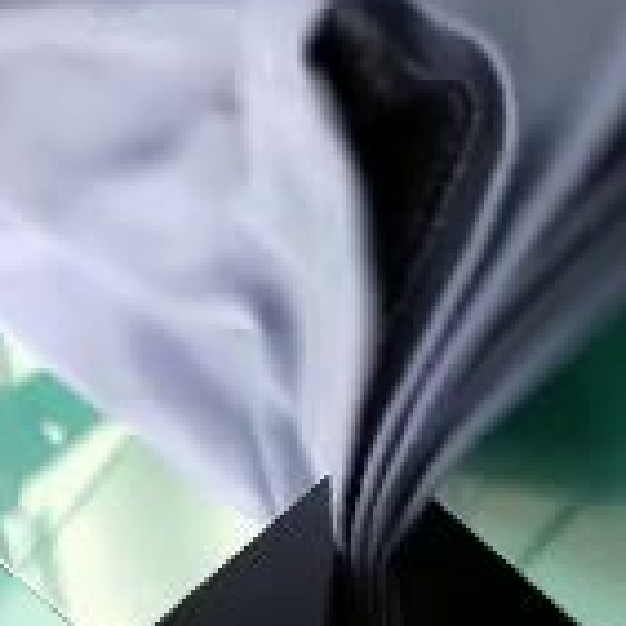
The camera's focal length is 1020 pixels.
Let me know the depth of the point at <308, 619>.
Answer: Roughly 11 cm.
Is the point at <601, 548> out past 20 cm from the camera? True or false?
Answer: True
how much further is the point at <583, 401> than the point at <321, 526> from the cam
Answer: Looks like 10 cm.
